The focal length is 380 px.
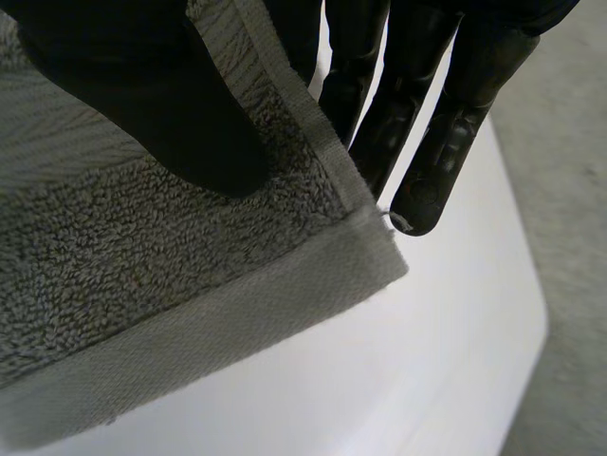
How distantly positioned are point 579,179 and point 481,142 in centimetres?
16.0

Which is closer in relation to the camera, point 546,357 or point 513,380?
point 513,380

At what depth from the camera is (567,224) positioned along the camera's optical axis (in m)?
0.587

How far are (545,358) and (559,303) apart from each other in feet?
0.376

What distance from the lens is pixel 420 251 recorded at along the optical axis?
0.382 m

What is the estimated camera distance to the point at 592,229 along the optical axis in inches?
22.29

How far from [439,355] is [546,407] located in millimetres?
497

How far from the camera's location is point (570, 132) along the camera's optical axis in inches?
21.71

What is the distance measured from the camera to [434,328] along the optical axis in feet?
1.231

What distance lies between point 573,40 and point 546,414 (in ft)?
2.110

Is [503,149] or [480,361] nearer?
[480,361]

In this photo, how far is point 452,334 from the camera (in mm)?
397

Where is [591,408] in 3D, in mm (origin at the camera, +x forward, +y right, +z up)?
(637, 500, -316)

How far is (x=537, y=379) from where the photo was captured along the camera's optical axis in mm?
687

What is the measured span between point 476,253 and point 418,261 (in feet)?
0.472

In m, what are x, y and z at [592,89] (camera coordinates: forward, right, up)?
(0.522, 0.412, 0.191)

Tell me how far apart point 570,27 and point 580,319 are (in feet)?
1.479

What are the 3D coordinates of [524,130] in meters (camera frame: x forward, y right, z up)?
(0.591, 0.358, 0.150)

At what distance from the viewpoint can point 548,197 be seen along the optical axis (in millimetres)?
594

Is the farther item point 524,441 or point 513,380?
point 524,441

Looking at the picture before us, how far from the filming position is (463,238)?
45.5 cm
